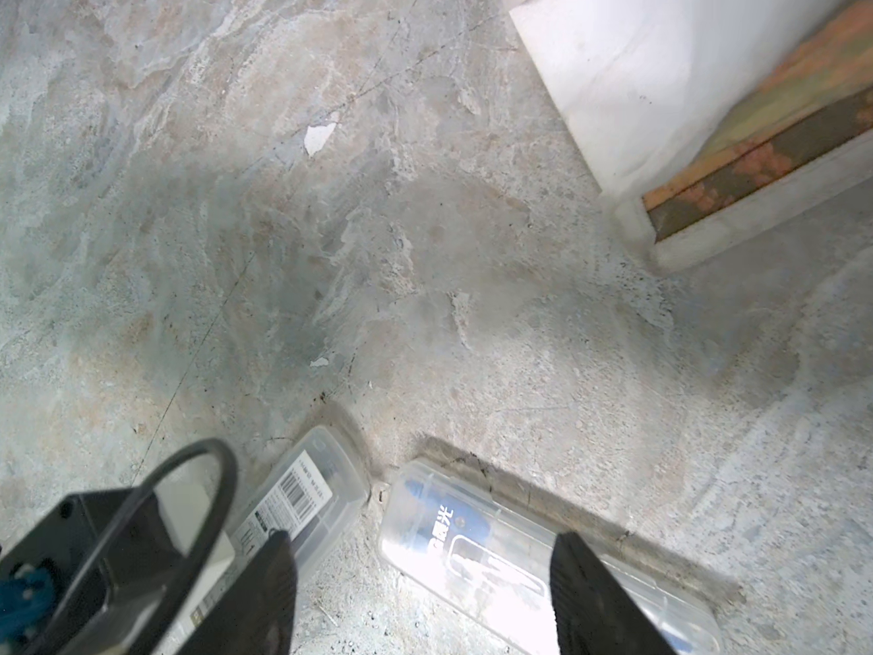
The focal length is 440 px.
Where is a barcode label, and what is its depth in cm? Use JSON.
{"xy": [287, 509], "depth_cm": 22.3}
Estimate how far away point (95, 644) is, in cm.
15.5
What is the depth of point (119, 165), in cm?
30.1
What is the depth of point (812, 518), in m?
0.148
